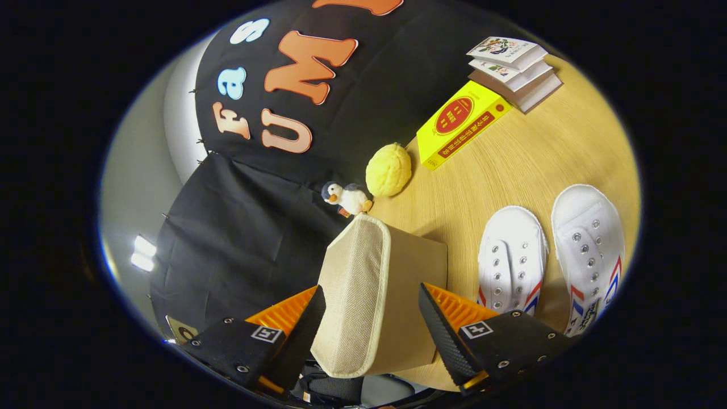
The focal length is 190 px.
Query: Estimate the distance between the camera and the spot at (233, 151). Use centimetres. Leave out the unit.
Result: 101
Query: Estimate the distance between the camera and the spot at (270, 234). Use centimetres. Leave out the unit.
Result: 104
Query: Estimate the distance between the camera and the wooden table at (510, 170). Use centimetres. Leave out the unit.
Result: 22
Query: Estimate the distance between the camera and the spot at (265, 253). Use centimetres. Leave out the unit.
Result: 97
Query: Estimate the distance between the camera and the spot at (442, 192). Use centimetres. Leave out the unit.
Result: 37
Query: Estimate the distance between the camera and the spot at (413, 255). Use centimetres. Leave out the unit.
Result: 24
Query: Answer this for the image: the spot at (275, 115) closer to the camera than the spot at (506, 121)?
Result: no
